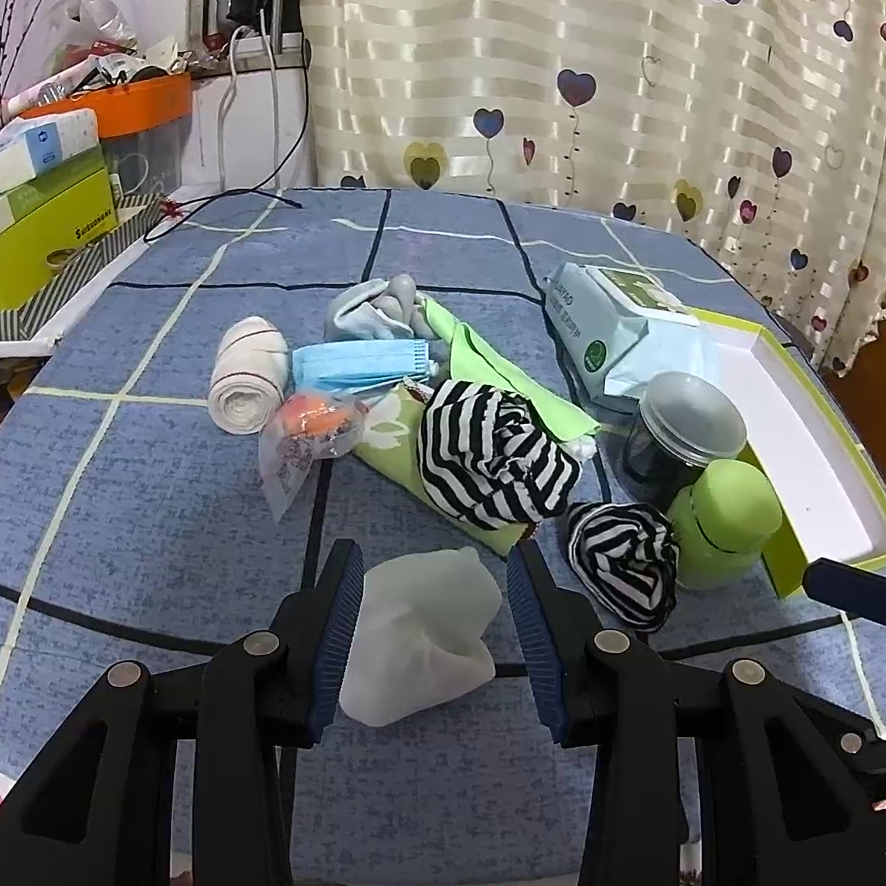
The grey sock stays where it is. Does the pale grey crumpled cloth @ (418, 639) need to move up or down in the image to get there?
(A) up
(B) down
(A)

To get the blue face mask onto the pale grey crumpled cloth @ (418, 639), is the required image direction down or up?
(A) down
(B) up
(A)

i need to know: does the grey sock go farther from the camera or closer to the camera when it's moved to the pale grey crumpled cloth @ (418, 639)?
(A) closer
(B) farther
(A)

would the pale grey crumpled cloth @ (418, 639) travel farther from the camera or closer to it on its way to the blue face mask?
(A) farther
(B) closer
(A)

